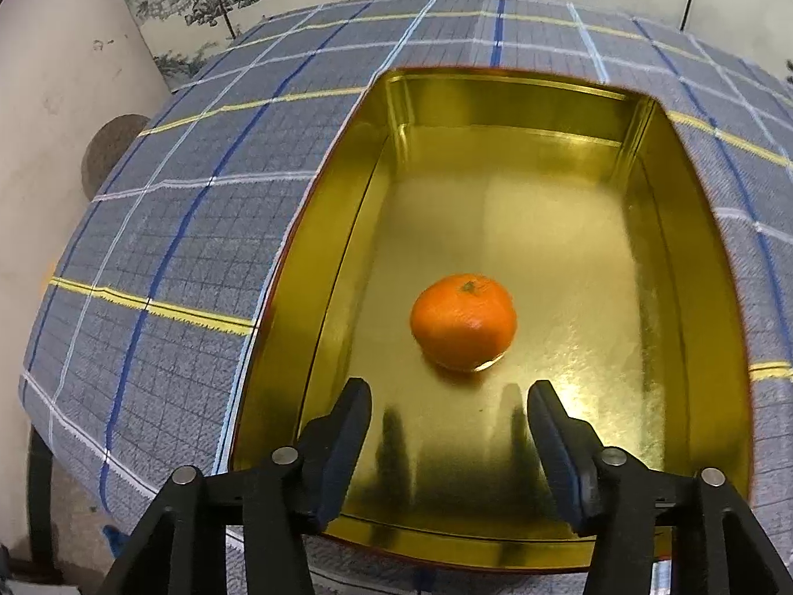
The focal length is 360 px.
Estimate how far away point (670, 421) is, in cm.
13.2
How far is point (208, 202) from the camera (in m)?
0.216
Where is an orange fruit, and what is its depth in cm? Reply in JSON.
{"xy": [463, 320], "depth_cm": 12.3}
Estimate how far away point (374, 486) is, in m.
0.129
